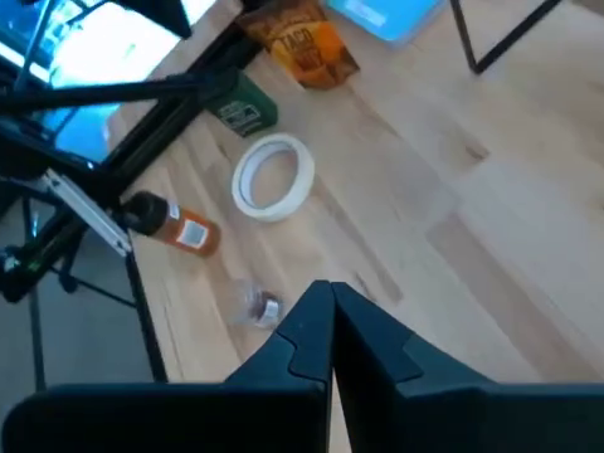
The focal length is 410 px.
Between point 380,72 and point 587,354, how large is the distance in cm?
31.9

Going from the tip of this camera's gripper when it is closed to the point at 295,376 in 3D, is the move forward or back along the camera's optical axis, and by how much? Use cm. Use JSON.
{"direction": "back", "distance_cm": 5.0}

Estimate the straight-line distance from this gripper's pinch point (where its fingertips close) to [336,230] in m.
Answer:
0.298

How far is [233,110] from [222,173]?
8.6cm

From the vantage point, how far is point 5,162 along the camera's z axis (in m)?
0.520

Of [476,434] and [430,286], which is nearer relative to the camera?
[476,434]

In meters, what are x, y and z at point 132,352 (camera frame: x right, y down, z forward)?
(-0.648, 0.484, 1.544)

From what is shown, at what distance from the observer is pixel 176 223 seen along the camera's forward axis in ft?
1.418

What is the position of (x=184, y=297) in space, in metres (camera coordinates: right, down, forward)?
(-0.141, 0.085, 0.485)

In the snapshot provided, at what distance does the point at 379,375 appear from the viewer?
0.064 m

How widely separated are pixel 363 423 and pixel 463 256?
0.287 meters

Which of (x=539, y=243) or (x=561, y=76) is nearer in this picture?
(x=539, y=243)

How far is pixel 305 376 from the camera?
0.194 feet

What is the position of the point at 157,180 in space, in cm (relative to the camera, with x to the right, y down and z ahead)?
(-21.1, -6.7, 59.4)

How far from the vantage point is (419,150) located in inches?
15.25

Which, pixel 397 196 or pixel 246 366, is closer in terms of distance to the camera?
pixel 246 366

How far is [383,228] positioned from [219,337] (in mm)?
210

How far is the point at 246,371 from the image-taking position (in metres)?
0.061

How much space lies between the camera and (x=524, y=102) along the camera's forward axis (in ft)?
1.148

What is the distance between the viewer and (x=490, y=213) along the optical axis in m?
0.335

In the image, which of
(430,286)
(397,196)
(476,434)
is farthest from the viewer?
(397,196)

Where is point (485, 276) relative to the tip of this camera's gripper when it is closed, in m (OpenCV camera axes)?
(0.135, 0.020, 0.213)

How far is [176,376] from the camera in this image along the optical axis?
17.83 inches

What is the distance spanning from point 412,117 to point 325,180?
106 millimetres

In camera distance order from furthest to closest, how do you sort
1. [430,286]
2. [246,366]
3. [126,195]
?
[126,195], [430,286], [246,366]

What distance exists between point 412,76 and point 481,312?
244mm

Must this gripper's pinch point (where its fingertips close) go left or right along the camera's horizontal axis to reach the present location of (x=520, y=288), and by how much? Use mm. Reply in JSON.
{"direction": "right", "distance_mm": 154}
